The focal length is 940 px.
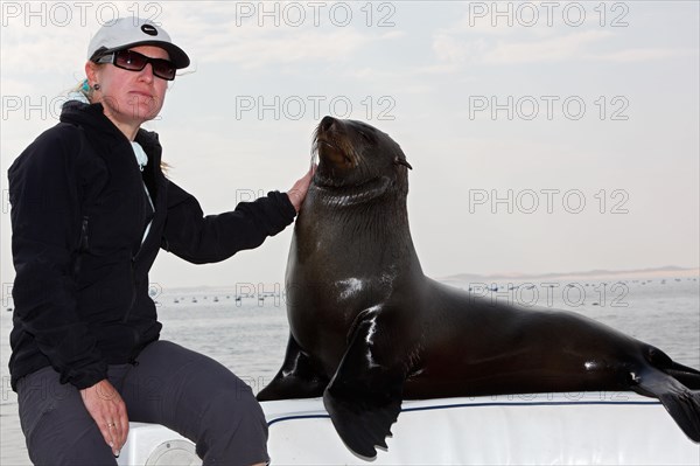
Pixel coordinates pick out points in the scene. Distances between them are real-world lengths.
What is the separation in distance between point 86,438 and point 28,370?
0.32 metres

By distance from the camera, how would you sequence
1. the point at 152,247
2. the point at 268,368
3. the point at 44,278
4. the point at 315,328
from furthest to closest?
1. the point at 268,368
2. the point at 315,328
3. the point at 152,247
4. the point at 44,278

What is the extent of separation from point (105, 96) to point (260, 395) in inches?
75.8

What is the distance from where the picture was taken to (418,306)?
4.55 metres

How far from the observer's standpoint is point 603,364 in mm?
4797

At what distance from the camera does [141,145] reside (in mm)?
3363

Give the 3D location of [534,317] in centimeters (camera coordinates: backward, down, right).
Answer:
(-489, 44, 96)

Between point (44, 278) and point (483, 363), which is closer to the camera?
point (44, 278)

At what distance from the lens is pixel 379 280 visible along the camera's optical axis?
4.51 meters

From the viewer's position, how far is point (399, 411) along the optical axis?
3.88 meters

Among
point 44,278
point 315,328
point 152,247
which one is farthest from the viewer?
point 315,328

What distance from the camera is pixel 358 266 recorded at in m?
4.54

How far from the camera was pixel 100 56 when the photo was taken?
3156 mm

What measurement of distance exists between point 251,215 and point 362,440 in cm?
108

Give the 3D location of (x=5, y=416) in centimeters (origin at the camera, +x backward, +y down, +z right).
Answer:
(-828, 161, -304)

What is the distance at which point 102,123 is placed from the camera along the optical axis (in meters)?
3.08

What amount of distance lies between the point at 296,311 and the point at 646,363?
1802mm

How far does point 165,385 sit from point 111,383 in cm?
18

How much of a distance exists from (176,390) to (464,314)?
6.70 feet

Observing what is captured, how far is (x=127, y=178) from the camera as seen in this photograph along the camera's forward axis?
310 centimetres

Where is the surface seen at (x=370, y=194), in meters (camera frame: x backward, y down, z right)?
(-4.63, -0.19, 0.10)

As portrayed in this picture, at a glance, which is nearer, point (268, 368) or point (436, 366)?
point (436, 366)

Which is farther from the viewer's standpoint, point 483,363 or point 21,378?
point 483,363
